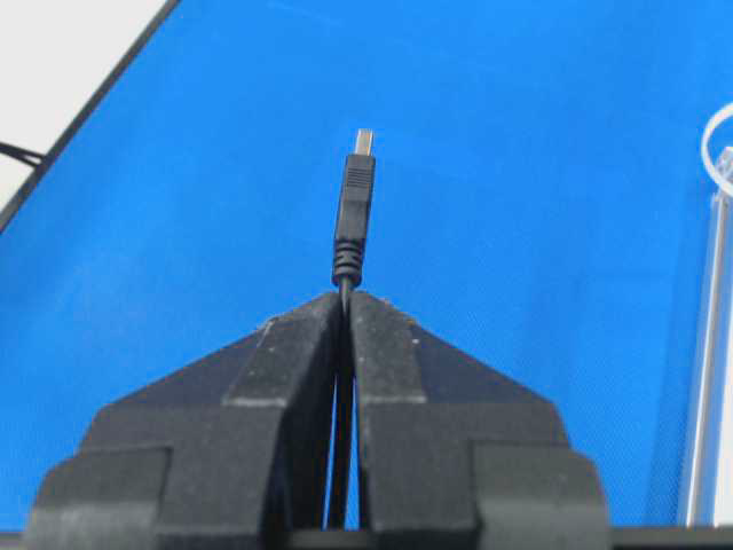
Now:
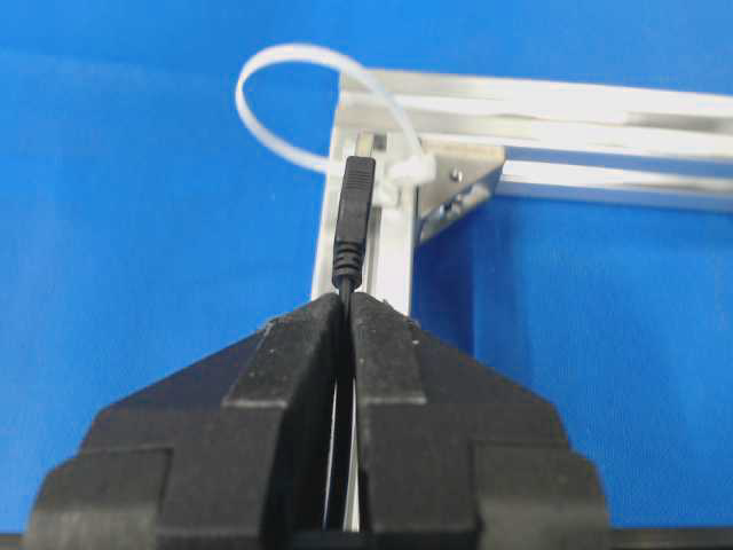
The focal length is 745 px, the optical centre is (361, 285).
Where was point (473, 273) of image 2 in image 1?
out of view
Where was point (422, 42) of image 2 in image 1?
out of view
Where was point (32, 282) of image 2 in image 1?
[453, 252]
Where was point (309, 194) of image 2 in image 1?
[694, 224]
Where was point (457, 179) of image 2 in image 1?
out of view
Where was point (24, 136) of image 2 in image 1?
[441, 126]
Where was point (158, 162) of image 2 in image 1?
[558, 170]
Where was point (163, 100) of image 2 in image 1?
[560, 116]
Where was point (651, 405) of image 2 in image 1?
out of view
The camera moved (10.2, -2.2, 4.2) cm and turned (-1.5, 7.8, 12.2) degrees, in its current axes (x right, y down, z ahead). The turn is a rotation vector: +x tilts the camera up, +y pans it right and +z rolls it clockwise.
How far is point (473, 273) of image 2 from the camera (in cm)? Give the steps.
Match in image 1: out of view, so can't triangulate
Depth ~ 25.4 cm
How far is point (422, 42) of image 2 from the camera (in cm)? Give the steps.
Match in image 1: out of view, so can't triangulate
Depth ~ 31.2 cm
